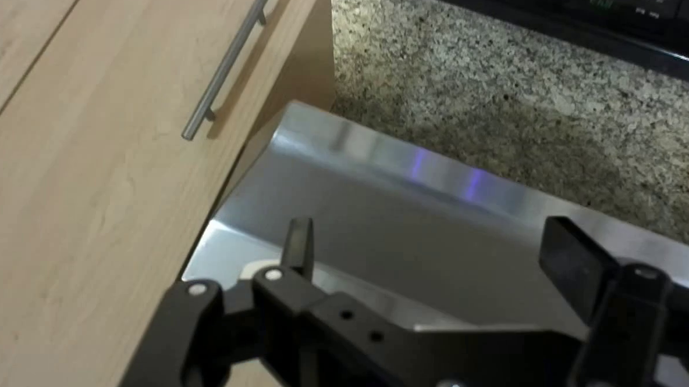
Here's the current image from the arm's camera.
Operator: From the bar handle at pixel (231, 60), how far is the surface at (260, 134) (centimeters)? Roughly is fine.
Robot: Roughly 12 cm in a straight line.
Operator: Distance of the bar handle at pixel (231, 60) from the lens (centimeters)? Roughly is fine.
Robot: Close to 43 cm.
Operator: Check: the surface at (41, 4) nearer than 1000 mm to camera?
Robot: Yes.
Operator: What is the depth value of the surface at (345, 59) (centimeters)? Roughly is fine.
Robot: Somewhere near 80 cm.
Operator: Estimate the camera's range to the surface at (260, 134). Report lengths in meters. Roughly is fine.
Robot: It's about 0.36 m away.
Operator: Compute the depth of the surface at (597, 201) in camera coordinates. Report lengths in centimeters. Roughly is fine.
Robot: Close to 74 cm.
